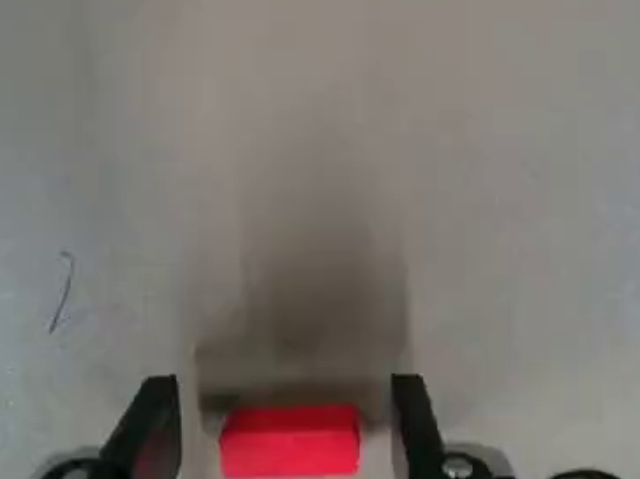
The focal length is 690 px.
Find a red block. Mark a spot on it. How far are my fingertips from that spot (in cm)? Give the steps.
Where the fingertips would meet: at (289, 404), depth: about 15.6 cm
Red block: at (279, 442), depth: about 15.2 cm
Ahead = object depth - fingertip depth = 15.2 - 15.6 = -0.4 cm
Right of the fingertips: about -0.2 cm
Down from the fingertips: about 0.8 cm
Straight-line distance = sqrt(ahead^2 + right^2 + down^2) = sqrt((-0.4)^2 + (-0.2)^2 + 0.8^2) = 0.9 cm
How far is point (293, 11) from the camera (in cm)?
15.2
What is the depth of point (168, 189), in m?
0.159
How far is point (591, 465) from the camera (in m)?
0.159
